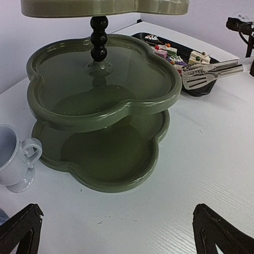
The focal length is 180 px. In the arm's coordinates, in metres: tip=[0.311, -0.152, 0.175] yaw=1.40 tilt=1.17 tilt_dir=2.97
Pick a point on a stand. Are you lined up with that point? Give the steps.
Stand: pixel (102, 106)
Where the gripper would land if it went straight down: (117, 241)
Error right in the picture ≈ -0.018 m
Error up in the picture ≈ 0.132 m
Picture right, in the arm's axes = (cos(yaw), sin(yaw)) = (cos(1.40), sin(1.40)) = (0.170, 0.985)
Picture up, in the arm's axes = (-sin(yaw), cos(yaw)) = (-0.985, 0.170)
Move = error right * picture right + error up * picture up = -0.018 * (0.170, 0.985) + 0.132 * (-0.985, 0.170) = (-0.133, 0.005) m
New position = tip + move = (0.311, -0.152) + (-0.133, 0.005) = (0.178, -0.147) m
Distance to move = sqrt((-0.133)^2 + 0.005^2) = 0.133 m
Lined up (within 0.02 m)? 0.133 >= 0.02, so no
